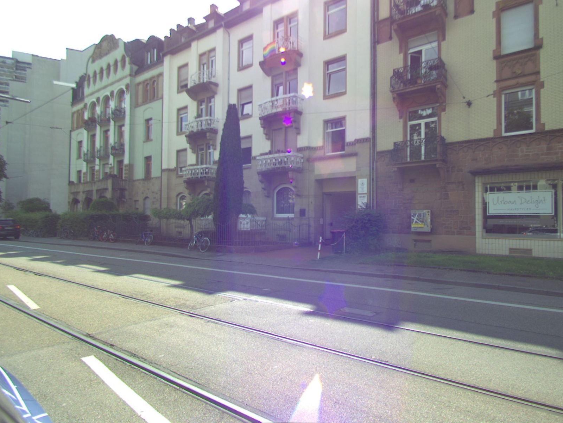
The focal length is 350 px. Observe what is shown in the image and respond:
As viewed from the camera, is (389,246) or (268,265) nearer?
(268,265)

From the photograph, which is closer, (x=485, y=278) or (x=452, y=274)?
(x=485, y=278)

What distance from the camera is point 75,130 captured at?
141ft

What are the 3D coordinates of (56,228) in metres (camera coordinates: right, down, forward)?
(-20.30, 1.52, 32.18)

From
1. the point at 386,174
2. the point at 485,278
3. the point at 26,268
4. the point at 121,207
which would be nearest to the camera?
the point at 485,278

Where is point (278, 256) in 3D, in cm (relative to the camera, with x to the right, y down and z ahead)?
(-14, 193, 1559)

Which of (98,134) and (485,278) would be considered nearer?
(485,278)

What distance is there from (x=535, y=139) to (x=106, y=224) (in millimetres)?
27394

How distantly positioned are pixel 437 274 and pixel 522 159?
795 centimetres

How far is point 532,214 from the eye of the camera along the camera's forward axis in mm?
14200

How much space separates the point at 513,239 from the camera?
14.6m

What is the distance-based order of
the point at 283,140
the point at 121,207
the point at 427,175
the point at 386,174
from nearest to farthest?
the point at 427,175, the point at 386,174, the point at 283,140, the point at 121,207

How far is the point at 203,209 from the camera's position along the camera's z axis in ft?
63.0

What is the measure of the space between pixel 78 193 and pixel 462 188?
119ft

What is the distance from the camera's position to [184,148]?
29454mm

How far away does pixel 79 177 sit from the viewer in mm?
42764

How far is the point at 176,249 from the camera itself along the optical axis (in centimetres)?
1925

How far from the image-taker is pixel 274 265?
43.2ft

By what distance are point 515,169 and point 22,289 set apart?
1655 centimetres

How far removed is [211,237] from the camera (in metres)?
21.6

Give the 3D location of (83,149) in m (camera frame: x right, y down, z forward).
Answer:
(-22.27, -6.76, 40.21)

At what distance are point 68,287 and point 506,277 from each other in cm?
1132

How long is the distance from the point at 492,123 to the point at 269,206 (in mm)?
13056
